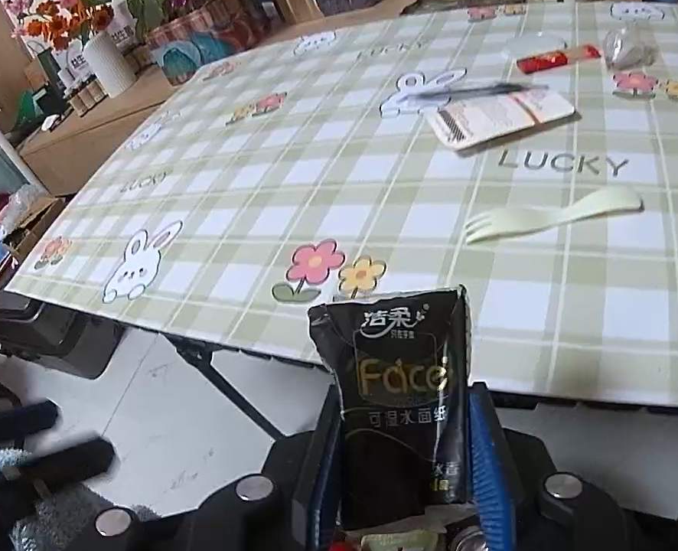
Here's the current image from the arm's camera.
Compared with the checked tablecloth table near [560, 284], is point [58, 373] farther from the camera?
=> yes
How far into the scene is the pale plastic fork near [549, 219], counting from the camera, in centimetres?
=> 26.6 centimetres
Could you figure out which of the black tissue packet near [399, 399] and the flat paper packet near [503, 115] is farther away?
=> the flat paper packet
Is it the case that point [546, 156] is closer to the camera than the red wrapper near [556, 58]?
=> yes
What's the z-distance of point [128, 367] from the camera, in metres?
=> 1.115 metres
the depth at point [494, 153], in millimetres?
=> 329 millimetres
